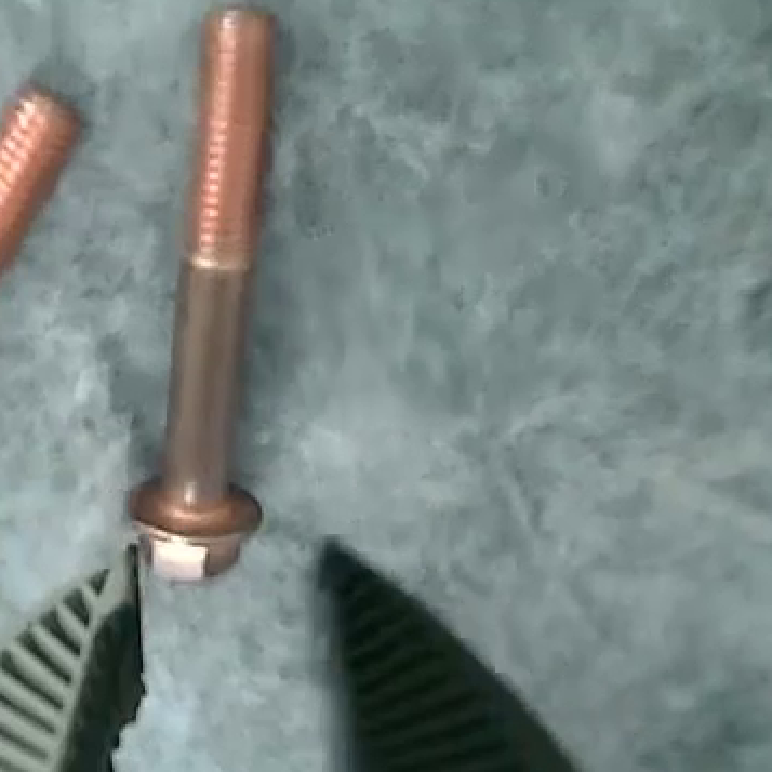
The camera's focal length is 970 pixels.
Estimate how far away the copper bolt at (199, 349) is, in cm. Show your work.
Actual size ≈ 7.2 cm
Edges: (193, 581), (208, 18)
Size in pixels = √((208 − 193)² + (581 − 18)²) = 563 px
Depth = focal length × actual size / size in pixels = 970 × 7.2 / 563 = 12.4 cm
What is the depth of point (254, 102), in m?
0.11
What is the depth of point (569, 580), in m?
0.15
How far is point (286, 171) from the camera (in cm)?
12.0
